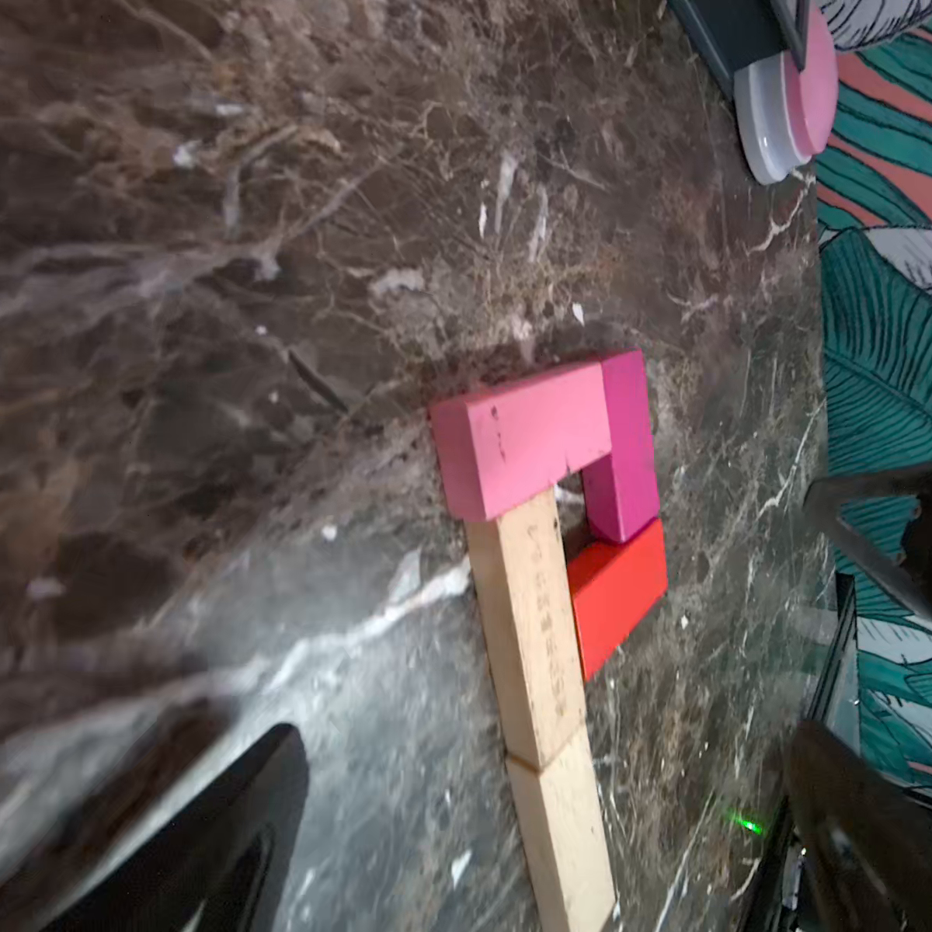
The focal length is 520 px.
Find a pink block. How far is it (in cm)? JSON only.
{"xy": [520, 432], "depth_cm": 14.1}
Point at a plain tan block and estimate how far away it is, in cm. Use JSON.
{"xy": [557, 801], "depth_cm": 16.0}
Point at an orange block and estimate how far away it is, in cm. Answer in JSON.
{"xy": [619, 574], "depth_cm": 18.1}
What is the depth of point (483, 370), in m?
0.15
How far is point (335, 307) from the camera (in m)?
0.12
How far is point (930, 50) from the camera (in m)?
0.42
